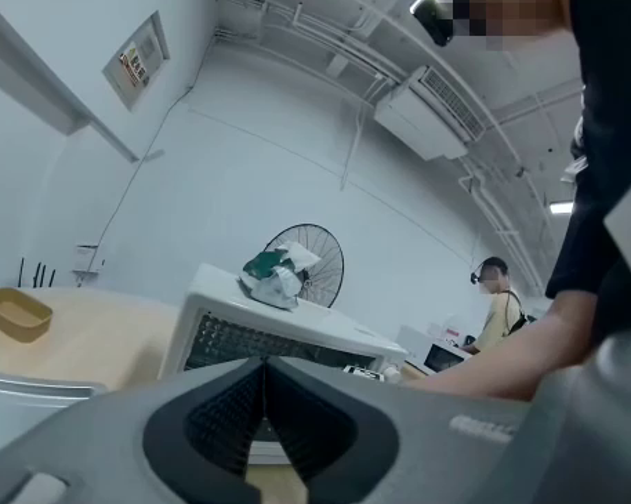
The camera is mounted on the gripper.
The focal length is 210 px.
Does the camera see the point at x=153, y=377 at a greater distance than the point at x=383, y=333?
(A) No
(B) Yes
A
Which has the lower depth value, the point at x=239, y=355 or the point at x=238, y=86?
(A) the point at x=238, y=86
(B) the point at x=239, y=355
B
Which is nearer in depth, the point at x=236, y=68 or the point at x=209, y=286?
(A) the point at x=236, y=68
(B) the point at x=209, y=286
B
